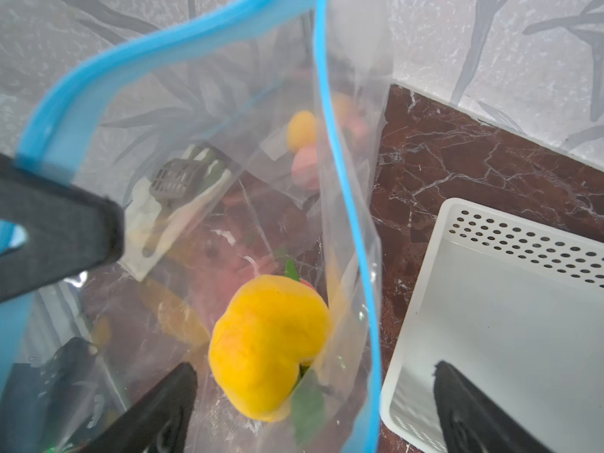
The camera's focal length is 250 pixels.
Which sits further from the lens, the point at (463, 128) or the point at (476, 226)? I'd go with the point at (463, 128).
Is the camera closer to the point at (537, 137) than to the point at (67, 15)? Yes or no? no
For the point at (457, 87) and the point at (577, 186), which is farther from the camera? My answer is the point at (457, 87).
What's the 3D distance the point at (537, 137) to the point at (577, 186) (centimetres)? Around 11.3 cm.
